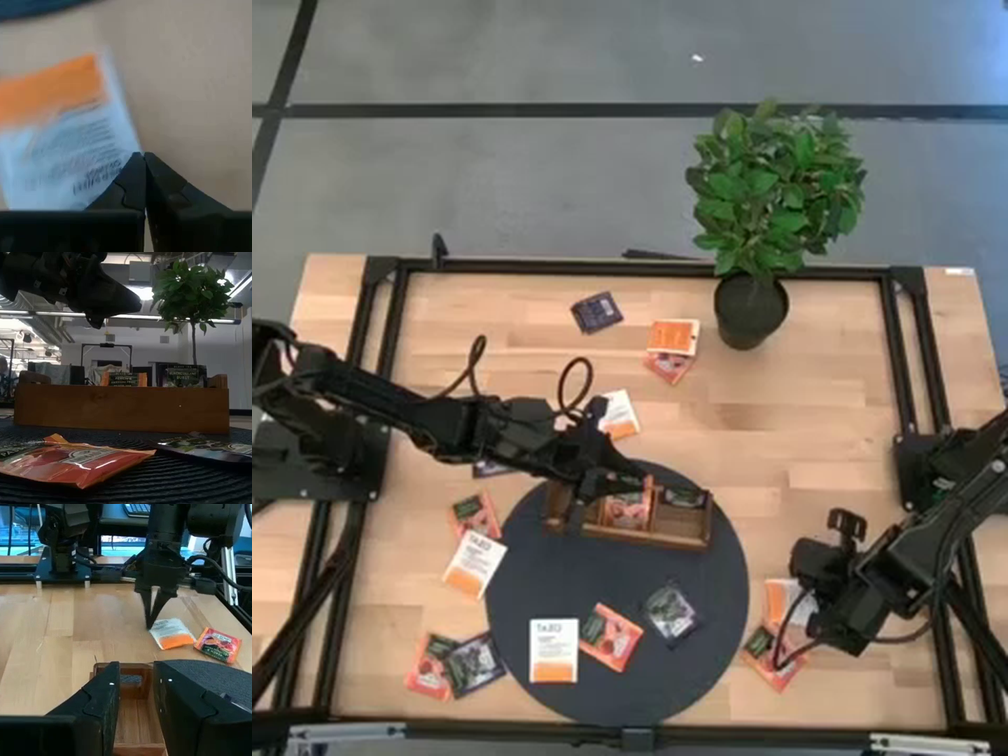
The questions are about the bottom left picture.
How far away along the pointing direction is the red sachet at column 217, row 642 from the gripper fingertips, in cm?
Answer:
25.6 centimetres.
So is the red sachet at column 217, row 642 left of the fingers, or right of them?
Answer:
Right.
